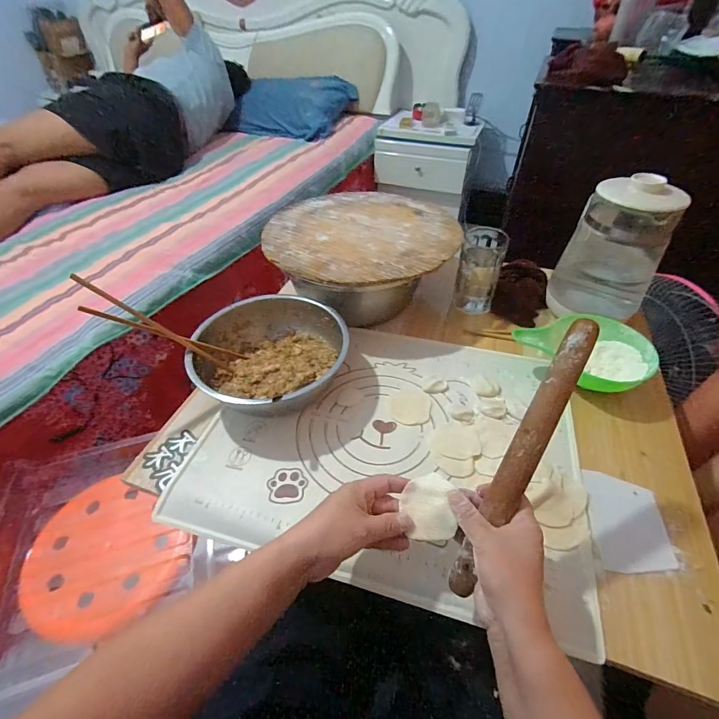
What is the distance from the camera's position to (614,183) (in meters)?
0.569

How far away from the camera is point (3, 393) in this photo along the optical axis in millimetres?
650

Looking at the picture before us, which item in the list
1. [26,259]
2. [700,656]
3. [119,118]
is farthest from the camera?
[119,118]

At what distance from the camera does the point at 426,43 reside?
180.0cm

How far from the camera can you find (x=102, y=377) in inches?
31.52

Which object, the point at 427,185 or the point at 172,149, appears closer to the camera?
the point at 172,149

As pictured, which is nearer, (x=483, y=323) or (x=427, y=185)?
(x=483, y=323)

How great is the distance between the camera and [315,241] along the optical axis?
66.4 centimetres

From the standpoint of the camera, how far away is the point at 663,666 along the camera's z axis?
13.52 inches

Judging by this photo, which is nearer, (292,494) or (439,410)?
(292,494)

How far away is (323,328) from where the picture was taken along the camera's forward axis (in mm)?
628

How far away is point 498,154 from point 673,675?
7.067 ft

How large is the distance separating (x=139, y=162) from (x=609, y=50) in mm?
1528

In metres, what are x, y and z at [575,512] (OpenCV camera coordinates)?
(0.254, 0.179, 0.437)

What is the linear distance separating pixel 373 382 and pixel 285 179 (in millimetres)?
1069

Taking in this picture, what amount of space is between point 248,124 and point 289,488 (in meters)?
1.776

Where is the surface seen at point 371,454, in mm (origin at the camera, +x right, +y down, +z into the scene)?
(16, 128, 504)

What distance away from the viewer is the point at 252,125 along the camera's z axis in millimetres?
1694

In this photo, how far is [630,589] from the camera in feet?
1.269

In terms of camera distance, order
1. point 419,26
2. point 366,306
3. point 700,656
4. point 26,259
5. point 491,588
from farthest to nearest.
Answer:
point 419,26, point 26,259, point 366,306, point 700,656, point 491,588

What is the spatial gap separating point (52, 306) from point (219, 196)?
2.085 feet

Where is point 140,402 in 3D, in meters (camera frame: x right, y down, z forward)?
(-0.521, 0.103, 0.889)

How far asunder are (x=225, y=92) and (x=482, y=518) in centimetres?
192.8
